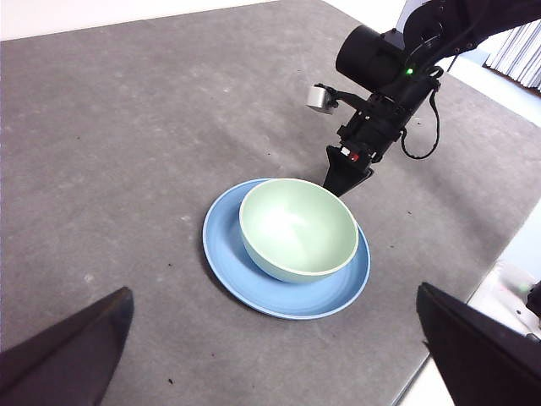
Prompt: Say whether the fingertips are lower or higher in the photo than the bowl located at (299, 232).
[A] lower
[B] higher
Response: A

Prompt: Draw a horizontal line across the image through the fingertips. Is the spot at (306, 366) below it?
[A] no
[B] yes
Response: B

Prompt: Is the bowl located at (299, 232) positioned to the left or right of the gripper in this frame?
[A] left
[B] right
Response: B

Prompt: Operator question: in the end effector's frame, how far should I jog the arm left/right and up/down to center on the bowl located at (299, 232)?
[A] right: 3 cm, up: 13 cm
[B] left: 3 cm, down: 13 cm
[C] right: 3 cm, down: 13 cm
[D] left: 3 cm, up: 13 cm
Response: C

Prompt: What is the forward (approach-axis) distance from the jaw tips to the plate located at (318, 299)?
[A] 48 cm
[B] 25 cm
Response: B

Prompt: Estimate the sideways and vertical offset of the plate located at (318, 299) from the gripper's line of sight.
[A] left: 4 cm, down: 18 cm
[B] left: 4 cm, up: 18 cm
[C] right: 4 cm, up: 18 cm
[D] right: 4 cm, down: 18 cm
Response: D

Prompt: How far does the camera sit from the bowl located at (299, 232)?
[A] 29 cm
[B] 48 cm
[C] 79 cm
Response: B

